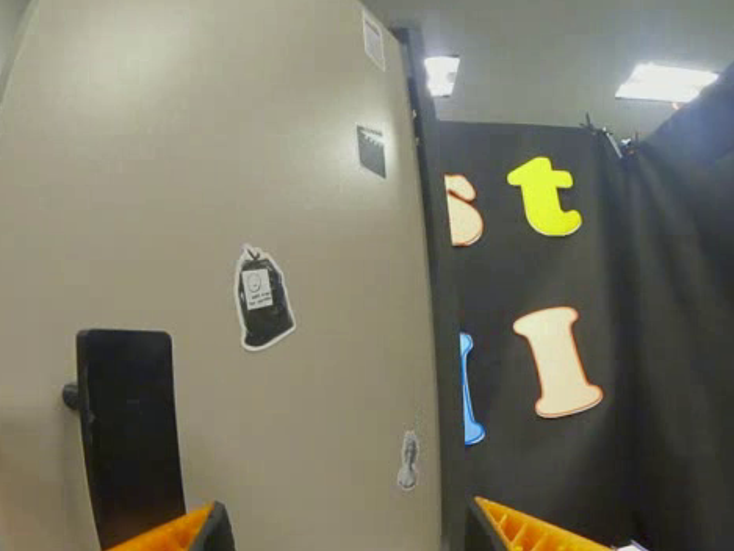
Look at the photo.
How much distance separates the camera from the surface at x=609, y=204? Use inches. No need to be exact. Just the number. 47
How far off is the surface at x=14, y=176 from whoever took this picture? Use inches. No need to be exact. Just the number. 5
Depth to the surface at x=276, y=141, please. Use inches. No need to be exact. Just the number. 10
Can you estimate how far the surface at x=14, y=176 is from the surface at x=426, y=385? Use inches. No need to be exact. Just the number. 13
